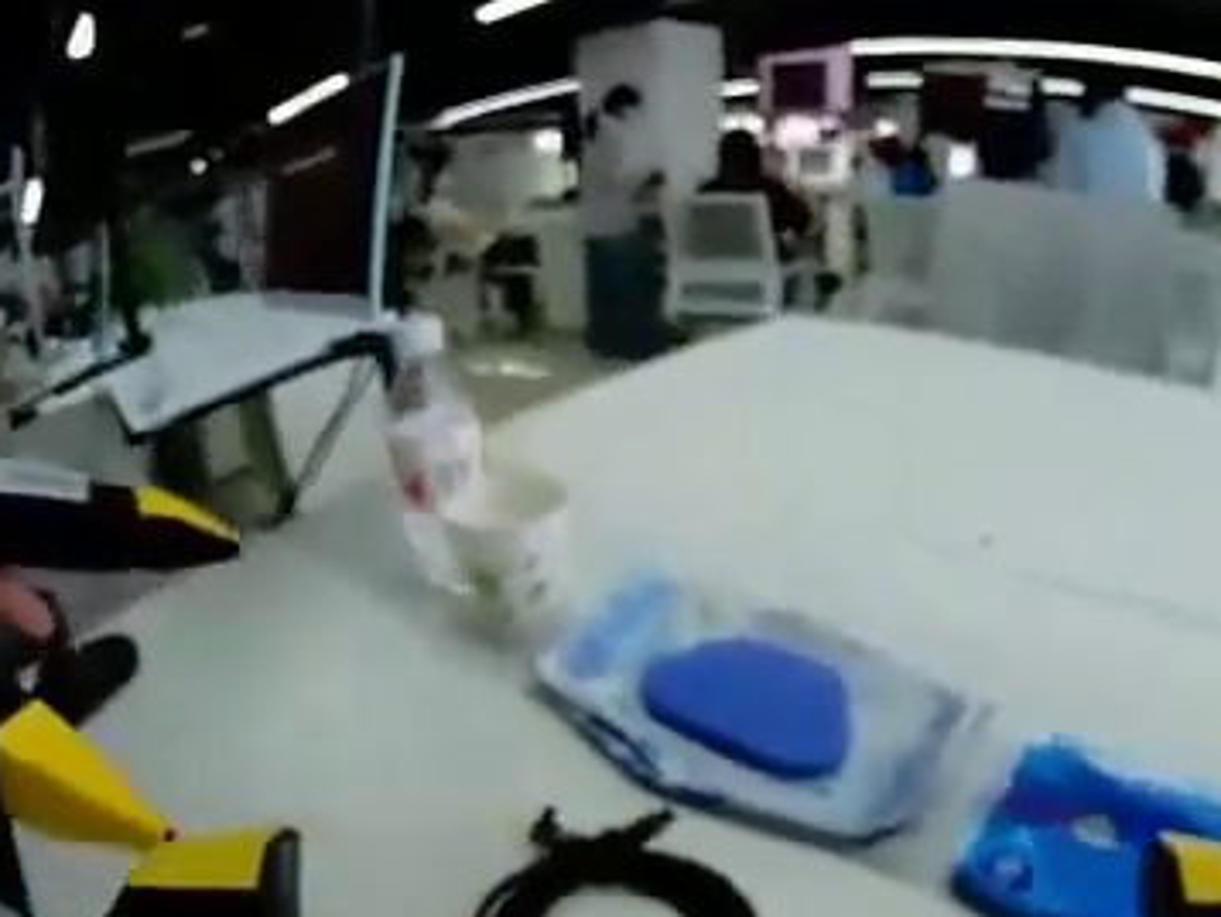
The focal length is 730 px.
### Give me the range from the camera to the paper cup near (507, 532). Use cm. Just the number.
37.3

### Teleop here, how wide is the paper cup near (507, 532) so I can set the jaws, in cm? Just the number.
6.4

